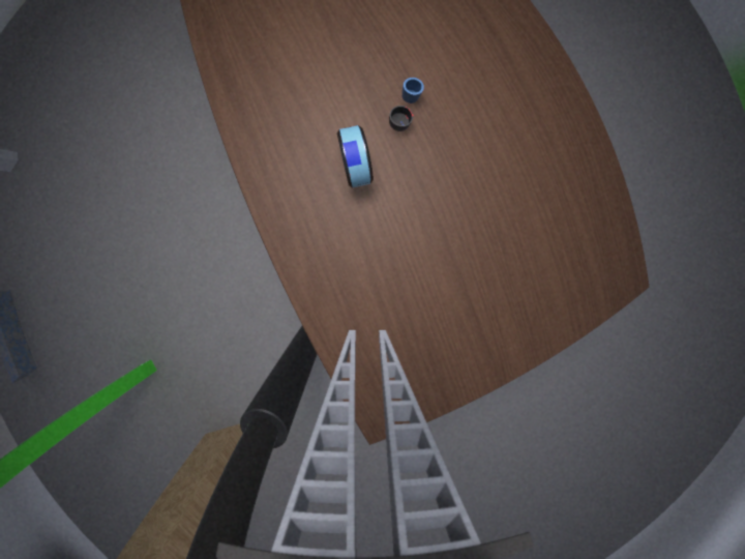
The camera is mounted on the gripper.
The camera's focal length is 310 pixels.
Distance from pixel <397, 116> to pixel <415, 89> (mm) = 57
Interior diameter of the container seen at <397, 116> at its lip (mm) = 32
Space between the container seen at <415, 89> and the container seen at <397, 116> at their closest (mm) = 19
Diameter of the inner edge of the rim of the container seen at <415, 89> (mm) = 25
